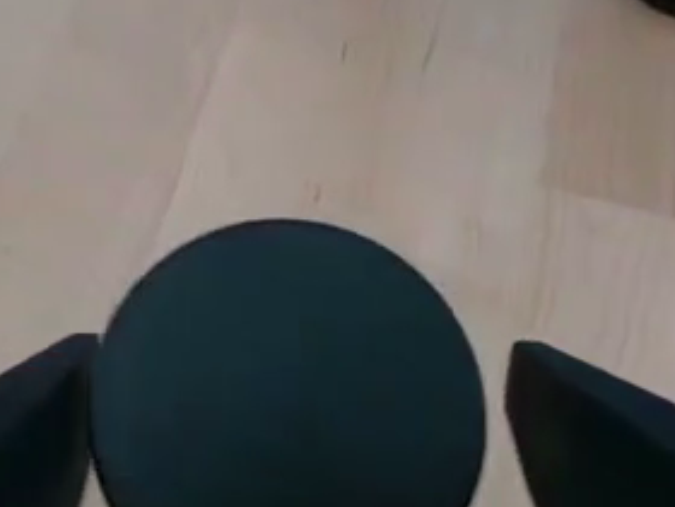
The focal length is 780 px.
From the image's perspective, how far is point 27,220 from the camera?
0.643 ft

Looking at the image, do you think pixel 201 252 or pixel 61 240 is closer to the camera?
pixel 201 252

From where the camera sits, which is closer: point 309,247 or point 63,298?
point 309,247

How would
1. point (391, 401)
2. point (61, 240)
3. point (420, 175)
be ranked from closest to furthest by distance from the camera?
point (391, 401), point (61, 240), point (420, 175)

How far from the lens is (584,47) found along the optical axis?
0.804 ft

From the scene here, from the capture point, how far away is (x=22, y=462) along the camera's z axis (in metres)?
0.075

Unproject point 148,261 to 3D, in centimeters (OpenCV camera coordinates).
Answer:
(-4.9, 0.2, 19.7)

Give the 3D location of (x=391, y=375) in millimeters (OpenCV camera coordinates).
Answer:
(6, 14, 93)

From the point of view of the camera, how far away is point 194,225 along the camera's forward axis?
203 mm

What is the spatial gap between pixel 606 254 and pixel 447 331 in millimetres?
136

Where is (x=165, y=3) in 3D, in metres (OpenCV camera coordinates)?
(-0.052, -0.075, 0.228)

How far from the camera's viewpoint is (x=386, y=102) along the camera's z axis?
0.227 meters

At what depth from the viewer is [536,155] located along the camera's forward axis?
0.228 m

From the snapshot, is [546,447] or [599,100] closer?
[546,447]

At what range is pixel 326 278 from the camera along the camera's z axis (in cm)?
9.6

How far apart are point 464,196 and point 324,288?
130mm

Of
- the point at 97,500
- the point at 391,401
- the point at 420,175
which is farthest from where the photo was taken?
the point at 420,175

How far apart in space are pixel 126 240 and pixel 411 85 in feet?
0.307

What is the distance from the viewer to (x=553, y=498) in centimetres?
9.8

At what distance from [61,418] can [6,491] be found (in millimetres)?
15

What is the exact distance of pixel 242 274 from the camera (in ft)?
0.308

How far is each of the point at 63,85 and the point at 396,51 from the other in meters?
0.098

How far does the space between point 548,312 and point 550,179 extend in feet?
0.128
